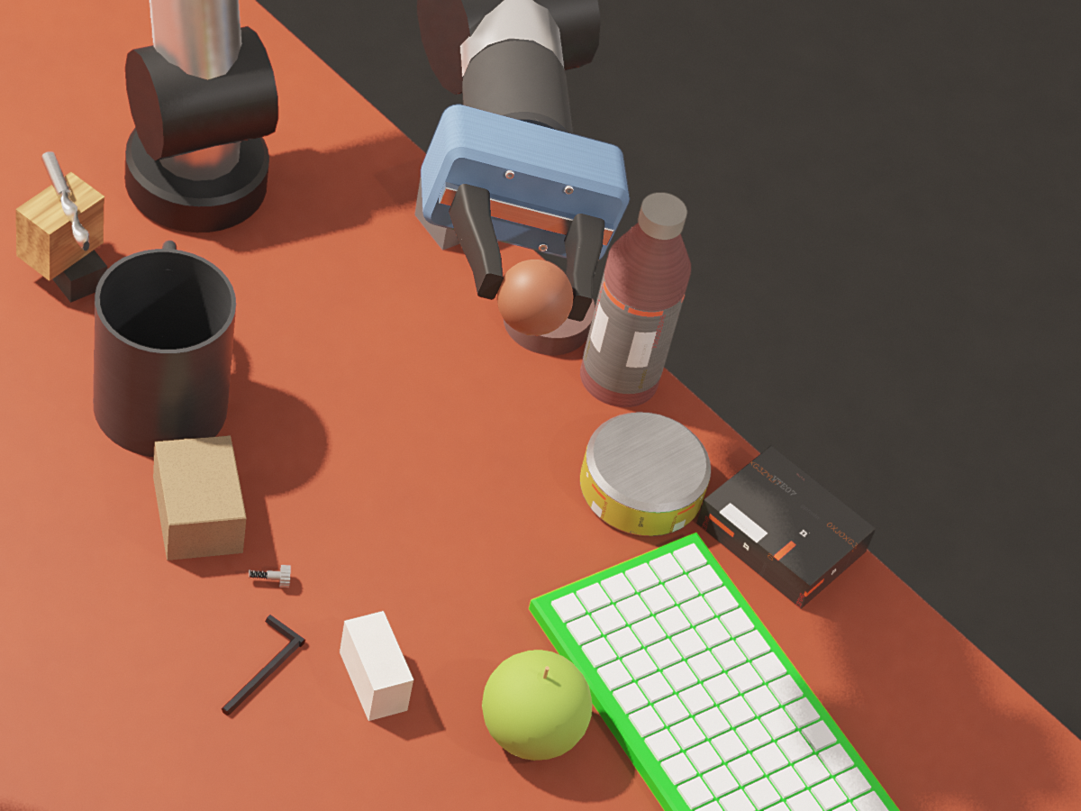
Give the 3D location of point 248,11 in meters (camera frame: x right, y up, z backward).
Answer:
(-0.228, 0.307, -1.948)

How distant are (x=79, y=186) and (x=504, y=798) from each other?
0.52 m

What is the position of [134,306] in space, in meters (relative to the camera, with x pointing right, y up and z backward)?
(-0.270, 0.066, -1.664)

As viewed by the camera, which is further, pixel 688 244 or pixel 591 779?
pixel 688 244

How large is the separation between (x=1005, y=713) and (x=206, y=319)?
0.59m

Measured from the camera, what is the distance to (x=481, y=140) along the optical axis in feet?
4.42

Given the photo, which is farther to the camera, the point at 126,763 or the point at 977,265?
the point at 977,265

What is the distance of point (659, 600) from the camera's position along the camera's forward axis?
1.62m

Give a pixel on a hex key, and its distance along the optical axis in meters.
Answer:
(269, 667), 1.561 meters

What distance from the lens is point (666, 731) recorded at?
1562 mm

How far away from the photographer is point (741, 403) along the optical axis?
2.98 meters

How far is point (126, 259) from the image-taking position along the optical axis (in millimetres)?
1623

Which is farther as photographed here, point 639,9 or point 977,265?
point 639,9

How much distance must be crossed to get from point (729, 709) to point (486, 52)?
0.45 m

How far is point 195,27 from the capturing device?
5.553 feet

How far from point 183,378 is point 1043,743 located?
0.60 meters

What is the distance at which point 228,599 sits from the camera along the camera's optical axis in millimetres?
1596

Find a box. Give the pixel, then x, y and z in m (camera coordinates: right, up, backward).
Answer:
(199, 497), at (-0.217, -0.059, -1.595)

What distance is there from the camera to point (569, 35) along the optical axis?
4.877ft
